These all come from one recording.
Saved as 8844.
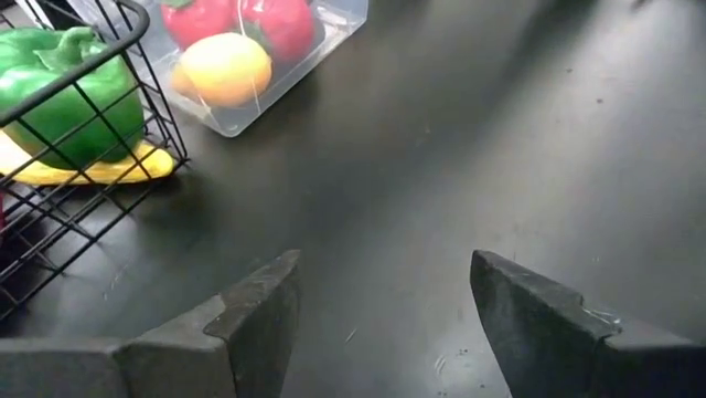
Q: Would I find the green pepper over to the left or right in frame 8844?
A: Left.
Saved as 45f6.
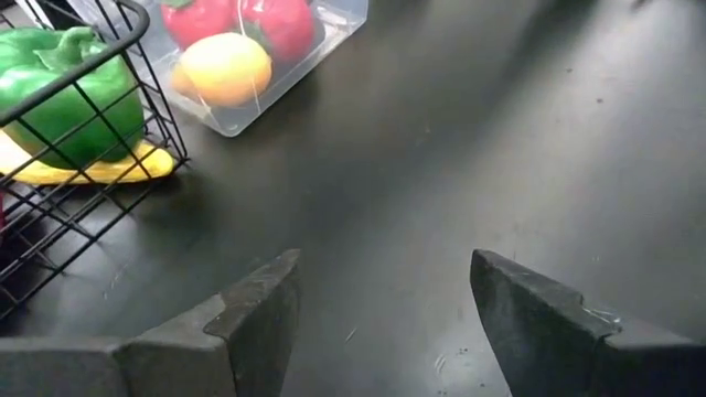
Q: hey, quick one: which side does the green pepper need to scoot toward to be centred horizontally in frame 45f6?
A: Right.
